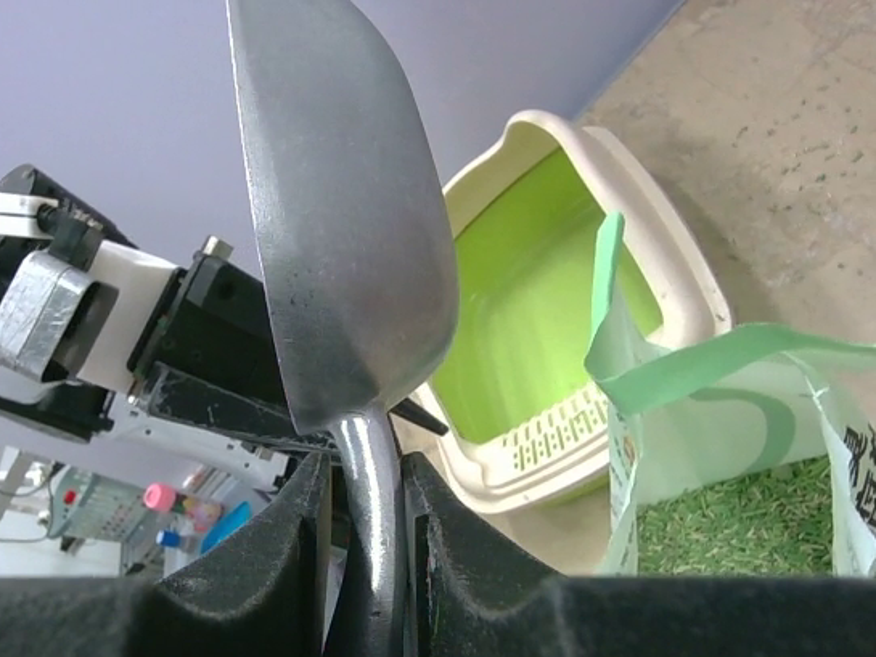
Query: Let me know the depth of the scoop. Tell me briefly.
Result: The estimated depth of the scoop from the camera is 11.7 cm.
